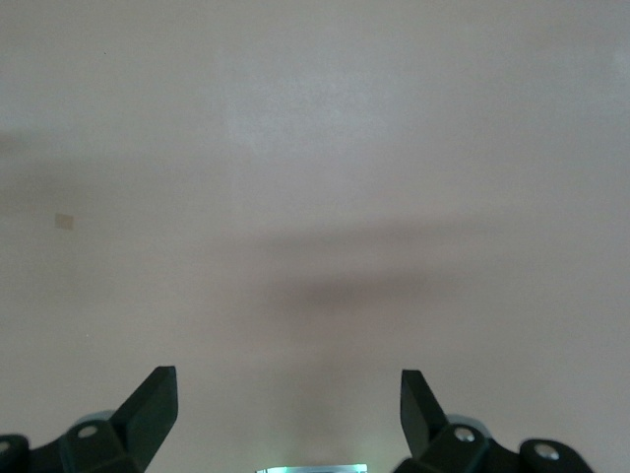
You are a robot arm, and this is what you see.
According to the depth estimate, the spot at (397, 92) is 54.1 cm from the camera.
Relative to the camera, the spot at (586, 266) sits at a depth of 58.2 cm.
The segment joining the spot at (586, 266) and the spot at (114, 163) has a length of 74.0 cm.
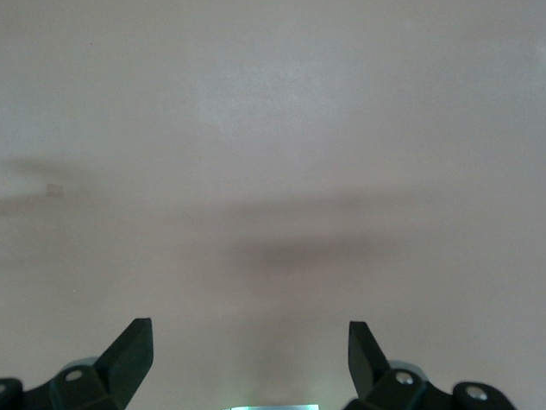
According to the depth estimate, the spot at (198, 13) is 53.1 cm from the camera.
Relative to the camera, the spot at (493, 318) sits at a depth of 61.3 cm.
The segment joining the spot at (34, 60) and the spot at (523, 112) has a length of 81.4 cm.
